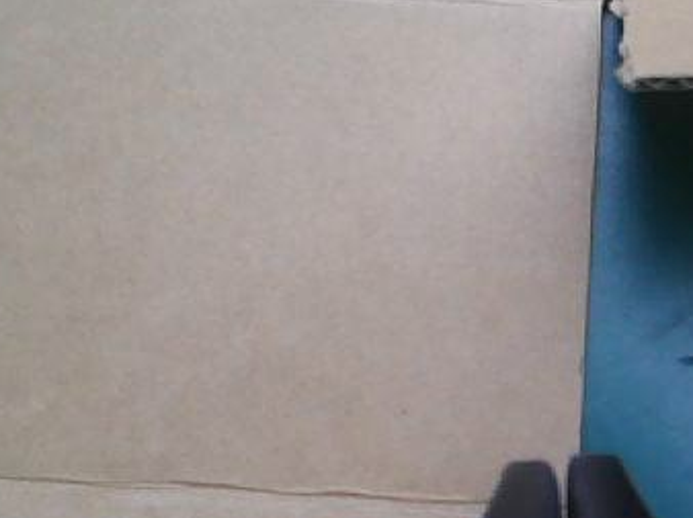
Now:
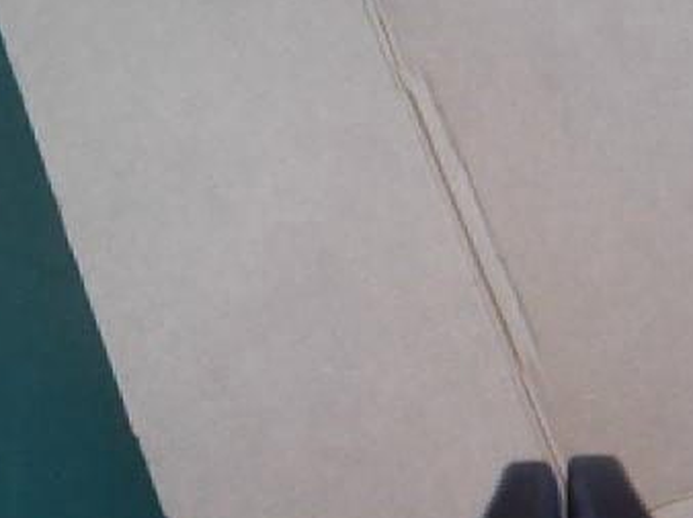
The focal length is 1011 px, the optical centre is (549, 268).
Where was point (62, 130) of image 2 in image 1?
out of view
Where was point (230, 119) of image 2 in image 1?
out of view
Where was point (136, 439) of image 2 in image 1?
out of view
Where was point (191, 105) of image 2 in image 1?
out of view
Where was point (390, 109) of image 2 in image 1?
out of view
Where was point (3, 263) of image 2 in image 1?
out of view
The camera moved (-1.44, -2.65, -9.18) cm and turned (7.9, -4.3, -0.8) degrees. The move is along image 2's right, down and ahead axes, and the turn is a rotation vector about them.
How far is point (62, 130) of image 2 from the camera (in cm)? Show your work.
Same point in image 1: out of view, so can't triangulate
Depth by eye: about 33.2 cm
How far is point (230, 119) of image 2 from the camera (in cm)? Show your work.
Same point in image 1: out of view, so can't triangulate
Depth by eye: about 32.8 cm
